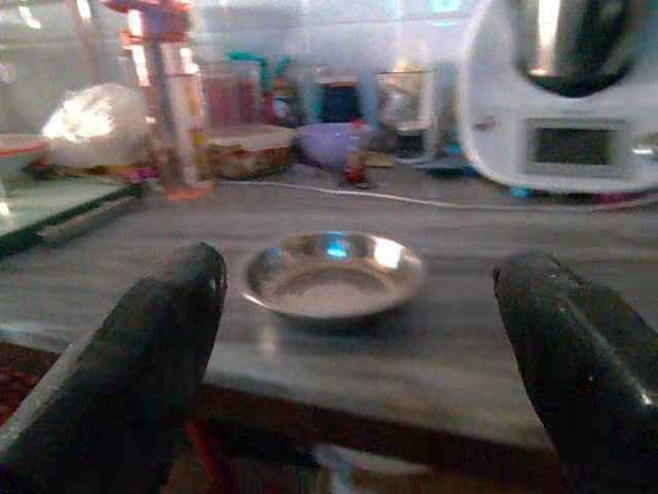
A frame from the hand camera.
Prompt: Do you see a bowl anywhere?
Response: yes

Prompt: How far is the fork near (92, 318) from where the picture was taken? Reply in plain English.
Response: I can't find the fork in this picture.

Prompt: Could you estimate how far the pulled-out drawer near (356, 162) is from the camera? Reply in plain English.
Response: This photo doesn't show any pulled-out drawer.

Prompt: For this image, determine the depth of pixel (396, 348). Reply in plain English.
Response: The estimated depth of pixel (396, 348) from the camera is 27.6 cm.

